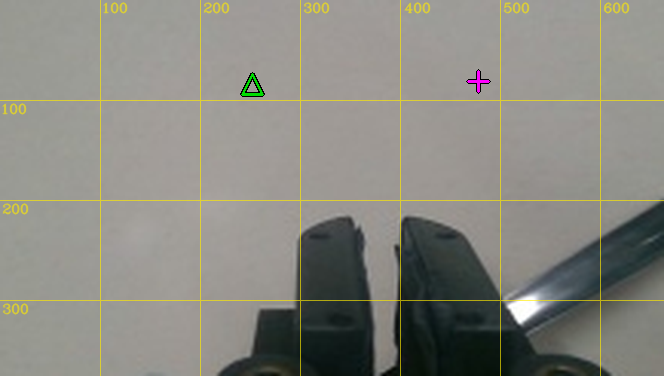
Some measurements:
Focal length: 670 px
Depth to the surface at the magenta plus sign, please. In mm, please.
163 mm.
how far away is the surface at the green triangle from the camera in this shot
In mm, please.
179 mm.
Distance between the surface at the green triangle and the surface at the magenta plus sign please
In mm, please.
59 mm.
